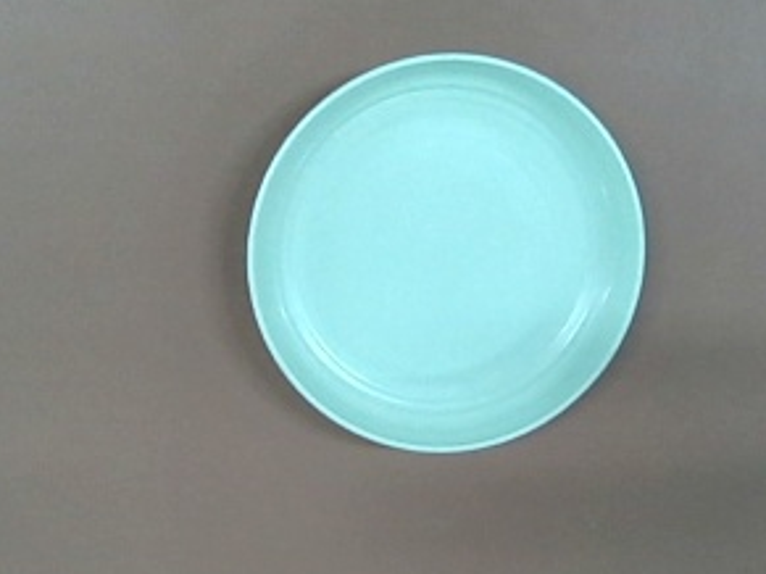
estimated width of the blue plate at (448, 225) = 198 mm
